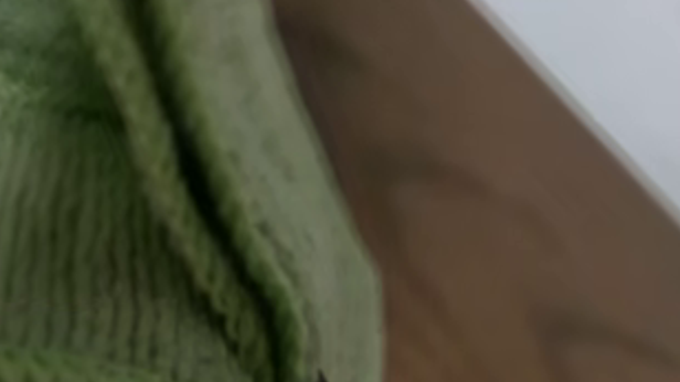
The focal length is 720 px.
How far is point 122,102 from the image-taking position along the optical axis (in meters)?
0.08

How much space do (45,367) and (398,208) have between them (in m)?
0.24

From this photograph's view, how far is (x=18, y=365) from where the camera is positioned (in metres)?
0.06

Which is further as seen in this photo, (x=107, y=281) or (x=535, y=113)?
(x=535, y=113)

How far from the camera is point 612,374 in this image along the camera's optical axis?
36.7 cm

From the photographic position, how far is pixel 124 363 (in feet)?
0.22

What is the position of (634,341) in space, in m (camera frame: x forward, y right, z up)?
(0.381, 0.143, -0.073)

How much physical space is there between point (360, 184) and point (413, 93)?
51 millimetres

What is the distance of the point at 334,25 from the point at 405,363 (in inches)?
5.38

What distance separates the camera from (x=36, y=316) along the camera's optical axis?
0.07m

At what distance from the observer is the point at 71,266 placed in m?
0.07

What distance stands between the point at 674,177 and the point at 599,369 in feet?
0.38

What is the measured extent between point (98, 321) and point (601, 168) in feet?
1.16

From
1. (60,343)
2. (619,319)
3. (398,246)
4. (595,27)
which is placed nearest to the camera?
(60,343)

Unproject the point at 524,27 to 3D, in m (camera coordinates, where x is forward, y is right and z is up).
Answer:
(0.358, 0.088, 0.080)

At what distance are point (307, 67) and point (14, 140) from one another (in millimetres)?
204

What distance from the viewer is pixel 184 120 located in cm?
8.6

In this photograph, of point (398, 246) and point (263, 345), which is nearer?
point (263, 345)

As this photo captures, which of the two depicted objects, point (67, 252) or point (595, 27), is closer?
point (67, 252)

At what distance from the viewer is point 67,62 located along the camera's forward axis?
8.6 centimetres

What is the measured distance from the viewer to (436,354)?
30.2cm

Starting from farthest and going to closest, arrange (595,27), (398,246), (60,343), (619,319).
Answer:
1. (619,319)
2. (595,27)
3. (398,246)
4. (60,343)

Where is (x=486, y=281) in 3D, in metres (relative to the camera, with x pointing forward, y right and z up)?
(0.324, 0.062, -0.038)
